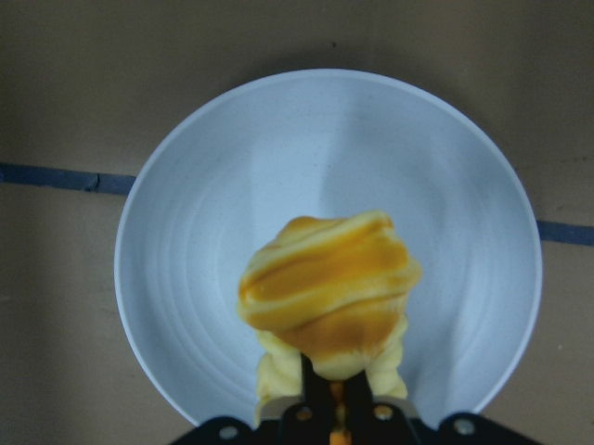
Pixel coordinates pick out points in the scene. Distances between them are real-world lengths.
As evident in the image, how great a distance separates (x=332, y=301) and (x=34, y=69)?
0.185 meters

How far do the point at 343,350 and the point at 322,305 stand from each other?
1.5 centimetres

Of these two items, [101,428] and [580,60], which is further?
[101,428]

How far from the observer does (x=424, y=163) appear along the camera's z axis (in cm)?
20.1

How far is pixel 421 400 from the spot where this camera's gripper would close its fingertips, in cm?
9.3

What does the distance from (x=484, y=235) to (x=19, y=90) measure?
0.236 meters

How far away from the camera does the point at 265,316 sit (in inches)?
5.24

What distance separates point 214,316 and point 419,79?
0.158 meters

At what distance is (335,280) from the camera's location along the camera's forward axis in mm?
130

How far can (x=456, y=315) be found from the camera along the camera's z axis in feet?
0.725

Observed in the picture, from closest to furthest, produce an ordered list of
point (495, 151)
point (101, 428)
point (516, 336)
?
point (495, 151), point (516, 336), point (101, 428)

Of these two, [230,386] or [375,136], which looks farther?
[230,386]

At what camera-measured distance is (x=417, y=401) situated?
229 millimetres

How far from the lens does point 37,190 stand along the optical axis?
0.221 meters

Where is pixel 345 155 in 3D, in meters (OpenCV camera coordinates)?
(0.021, -0.031, 0.206)

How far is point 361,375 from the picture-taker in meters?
0.139

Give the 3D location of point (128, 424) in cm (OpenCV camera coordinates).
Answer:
(-10.3, 12.2, 25.4)

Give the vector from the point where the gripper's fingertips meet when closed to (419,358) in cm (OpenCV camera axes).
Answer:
(5.1, 1.4, 7.0)

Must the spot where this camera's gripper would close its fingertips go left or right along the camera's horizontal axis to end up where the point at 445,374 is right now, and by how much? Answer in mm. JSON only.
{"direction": "right", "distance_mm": 64}

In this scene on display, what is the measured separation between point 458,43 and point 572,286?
138 mm

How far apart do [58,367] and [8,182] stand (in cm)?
10.9

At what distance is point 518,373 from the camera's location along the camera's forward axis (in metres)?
0.237

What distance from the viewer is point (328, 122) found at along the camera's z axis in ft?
0.655

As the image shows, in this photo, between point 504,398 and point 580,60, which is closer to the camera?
point 580,60

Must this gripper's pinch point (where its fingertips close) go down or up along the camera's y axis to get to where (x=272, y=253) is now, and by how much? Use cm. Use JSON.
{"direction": "up", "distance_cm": 4.9}

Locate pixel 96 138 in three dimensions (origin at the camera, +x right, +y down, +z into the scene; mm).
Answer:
(-103, -40, 213)

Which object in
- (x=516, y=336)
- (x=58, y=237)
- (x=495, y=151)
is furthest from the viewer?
(x=58, y=237)
